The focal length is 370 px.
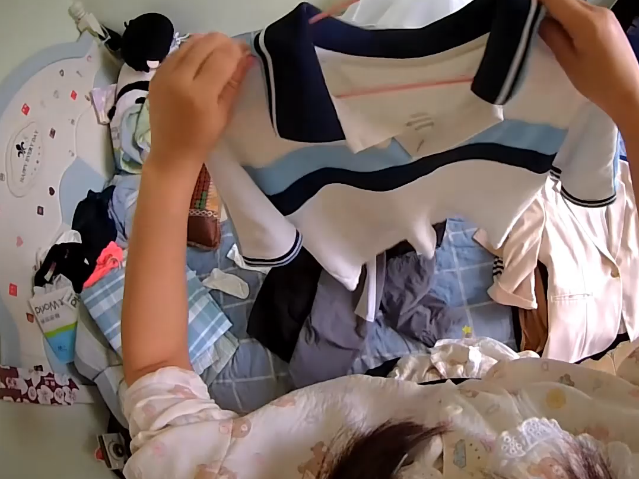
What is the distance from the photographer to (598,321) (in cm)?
76.7

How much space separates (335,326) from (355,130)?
725mm

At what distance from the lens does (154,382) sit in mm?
297

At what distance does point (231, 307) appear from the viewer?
3.614 feet

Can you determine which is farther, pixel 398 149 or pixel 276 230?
pixel 276 230

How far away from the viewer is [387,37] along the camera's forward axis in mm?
302

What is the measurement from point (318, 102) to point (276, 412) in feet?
0.878

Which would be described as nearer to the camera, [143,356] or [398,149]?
[143,356]

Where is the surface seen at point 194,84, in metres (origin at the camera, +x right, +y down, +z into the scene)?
(-0.099, -0.111, 0.246)

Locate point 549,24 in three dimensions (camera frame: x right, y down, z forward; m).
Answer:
(0.170, -0.166, 0.203)

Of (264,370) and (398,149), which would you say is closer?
(398,149)

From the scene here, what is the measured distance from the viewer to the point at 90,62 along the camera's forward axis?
1.318 meters

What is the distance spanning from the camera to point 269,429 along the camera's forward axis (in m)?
0.287

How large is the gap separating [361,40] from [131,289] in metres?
0.318

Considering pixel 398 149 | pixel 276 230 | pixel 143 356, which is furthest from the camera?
pixel 276 230

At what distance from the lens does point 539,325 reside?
32.23 inches

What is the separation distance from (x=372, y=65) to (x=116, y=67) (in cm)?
162.7

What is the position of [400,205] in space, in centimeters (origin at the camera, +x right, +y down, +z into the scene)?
(21.9, -9.2, 97.7)

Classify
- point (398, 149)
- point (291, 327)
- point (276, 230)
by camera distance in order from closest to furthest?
point (398, 149) < point (276, 230) < point (291, 327)

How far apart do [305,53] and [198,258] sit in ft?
3.506

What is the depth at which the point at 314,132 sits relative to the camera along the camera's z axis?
0.287 meters

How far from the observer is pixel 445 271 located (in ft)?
3.208

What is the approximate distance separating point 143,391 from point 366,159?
33.7cm
